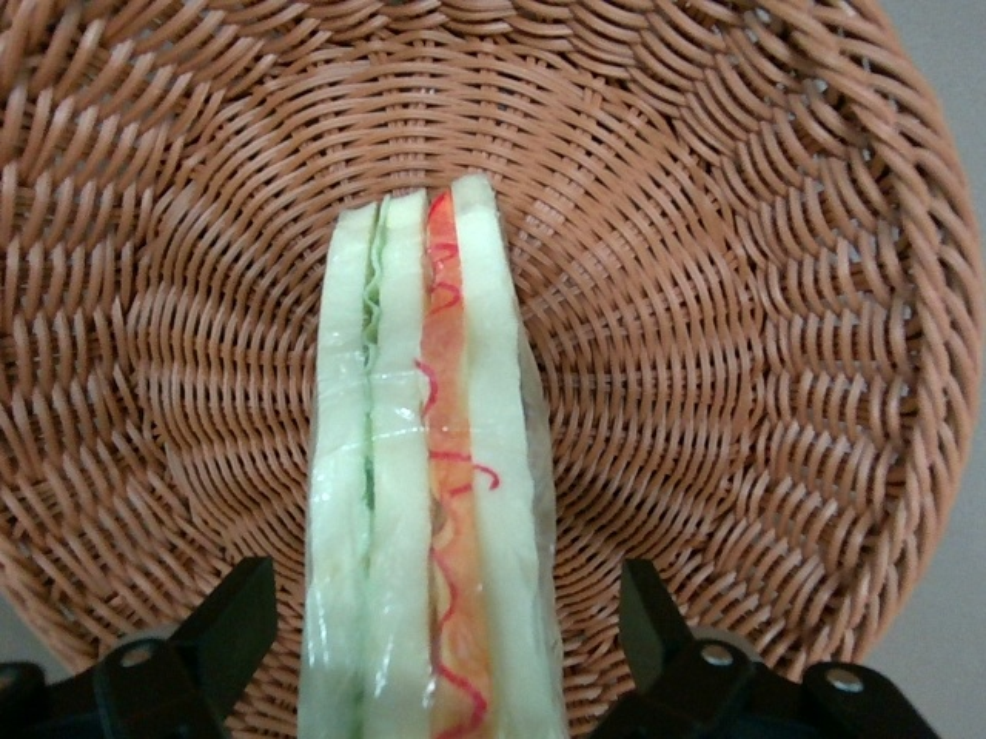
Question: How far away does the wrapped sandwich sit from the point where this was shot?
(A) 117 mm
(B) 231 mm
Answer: A

